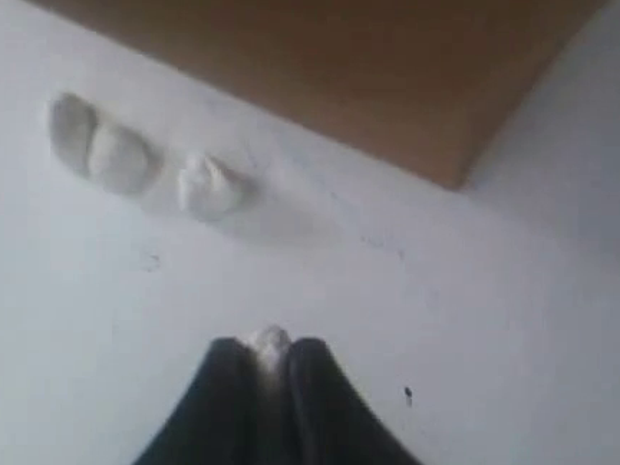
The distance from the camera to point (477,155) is 23.1 cm.
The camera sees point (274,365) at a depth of 10.9 cm.
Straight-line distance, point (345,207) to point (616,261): 8.4 cm.
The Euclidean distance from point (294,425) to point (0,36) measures 23.0 cm.
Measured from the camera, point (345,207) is 24.0 cm away.
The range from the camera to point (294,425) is 9.6 cm.
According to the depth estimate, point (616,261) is 22.6 cm from the camera.
